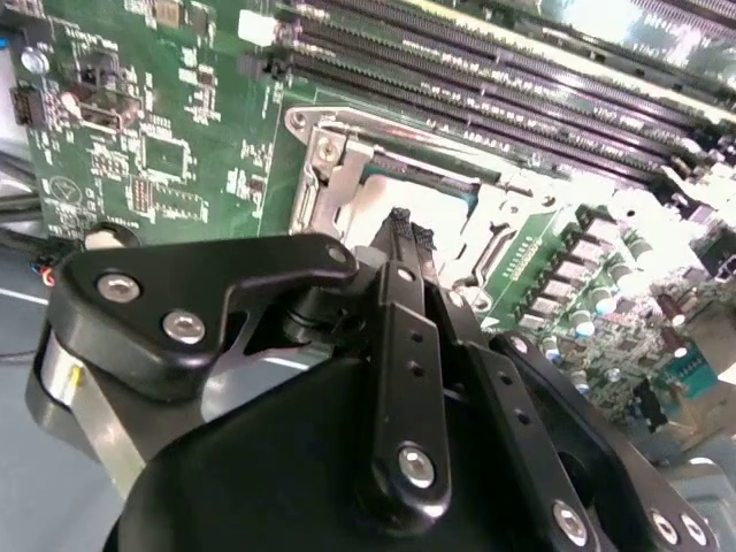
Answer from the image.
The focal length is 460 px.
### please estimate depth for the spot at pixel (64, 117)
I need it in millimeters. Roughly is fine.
161 millimetres

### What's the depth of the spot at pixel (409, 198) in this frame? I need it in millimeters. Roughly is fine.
163 millimetres

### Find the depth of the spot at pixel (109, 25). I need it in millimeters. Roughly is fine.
141 millimetres

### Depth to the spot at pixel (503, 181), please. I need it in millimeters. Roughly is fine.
162 millimetres

